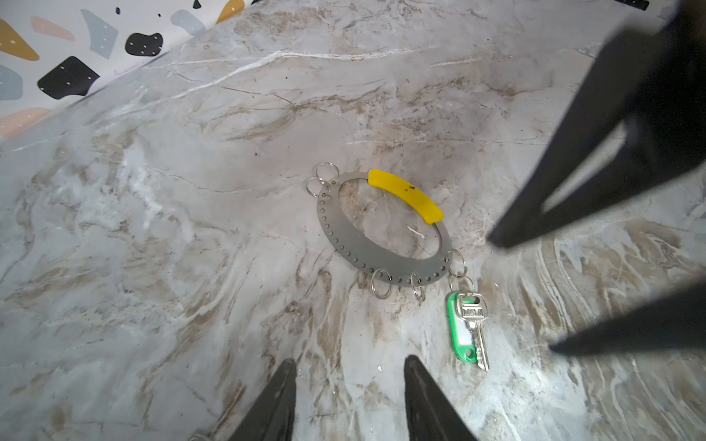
If grasping right here misses the green tag at pixel <464, 348>, should the retry be further to the right or left in the camera view?
right
If this photo were cropped to just its right half, would most of the silvery green-tagged key at pixel <471, 309> survive the crop?
yes
